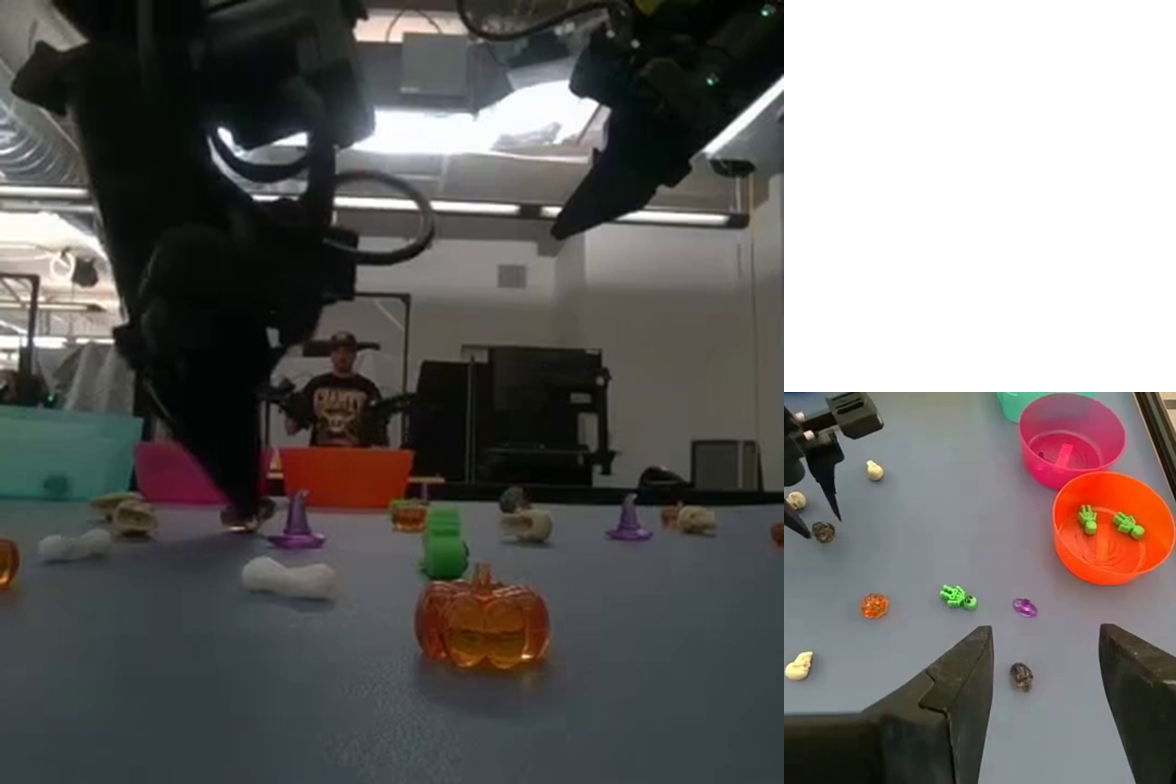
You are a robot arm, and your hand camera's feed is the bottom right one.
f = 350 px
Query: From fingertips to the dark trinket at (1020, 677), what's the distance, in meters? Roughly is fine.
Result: Approx. 0.20 meters
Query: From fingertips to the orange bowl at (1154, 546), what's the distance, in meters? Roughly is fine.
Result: Approx. 0.29 meters
